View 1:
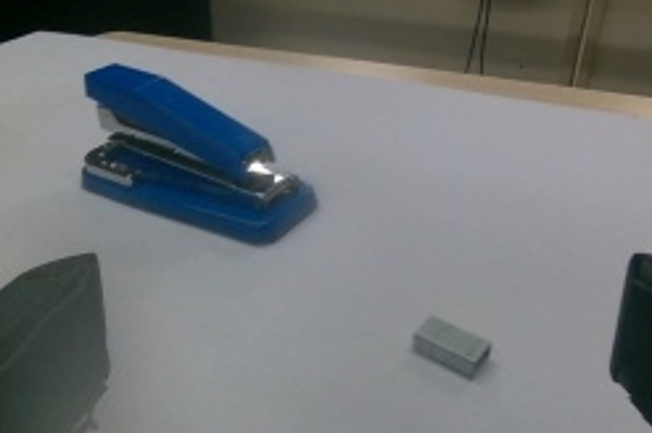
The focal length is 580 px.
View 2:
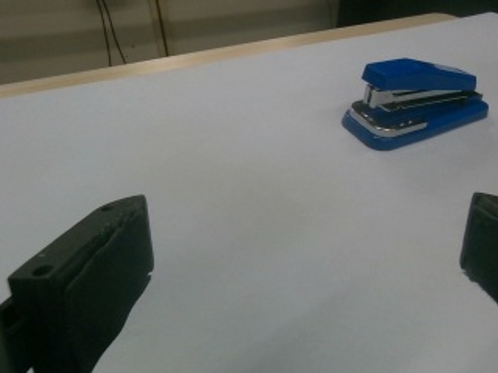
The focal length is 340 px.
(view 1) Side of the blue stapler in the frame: left.
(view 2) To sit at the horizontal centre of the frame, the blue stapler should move left.
